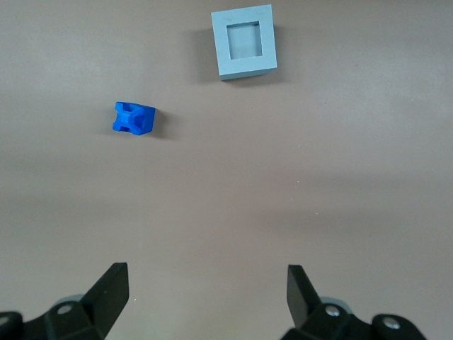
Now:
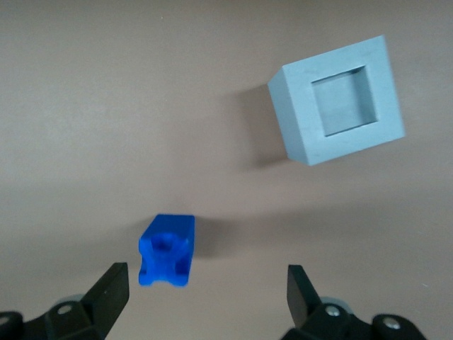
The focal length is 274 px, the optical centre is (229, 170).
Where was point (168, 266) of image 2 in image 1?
[130, 120]
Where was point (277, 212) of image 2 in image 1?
[208, 115]
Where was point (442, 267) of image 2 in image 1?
[310, 171]
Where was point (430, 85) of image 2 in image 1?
[319, 48]
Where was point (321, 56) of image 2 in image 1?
[234, 10]
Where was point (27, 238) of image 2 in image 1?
[46, 104]
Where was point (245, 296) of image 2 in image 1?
[180, 167]
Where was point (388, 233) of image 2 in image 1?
[278, 142]
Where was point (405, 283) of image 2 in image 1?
[284, 177]
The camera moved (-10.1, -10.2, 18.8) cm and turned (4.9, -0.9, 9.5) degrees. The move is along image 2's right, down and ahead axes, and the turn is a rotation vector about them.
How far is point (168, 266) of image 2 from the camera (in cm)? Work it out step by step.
Same point in image 1: (130, 120)
Lens distortion: small
With the camera's turn undone = (130, 120) rotated by (-4.9, 0.9, -9.5) degrees = (131, 160)
Disparity in y = 160 - 266 = -106 px
Pixels from centre = 160 - 170 = -10 px
Depth = (focal length * move down - pixels from centre * move ahead) / disparity = (274 * (-10.2) - (-10) * 18.8) / (-106) = (-2794.8 - (-188)) / (-106) = -2606.8 / (-106) = 24.6 cm
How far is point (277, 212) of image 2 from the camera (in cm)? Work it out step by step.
Same point in image 1: (208, 115)
Lens distortion: small
With the camera's turn undone = (208, 115) rotated by (-4.9, 0.9, -9.5) degrees = (206, 143)
Disparity in x = 206 - 277 = -71 px
Pixels from centre = 206 - 229 = -23 px
Depth = (focal length * move right - pixels from centre * move ahead) / disparity = (274 * (-10.1) - (-23) * 18.8) / (-71) = (-2767.4 - (-432.4)) / (-71) = -2335 / (-71) = 32.9 cm
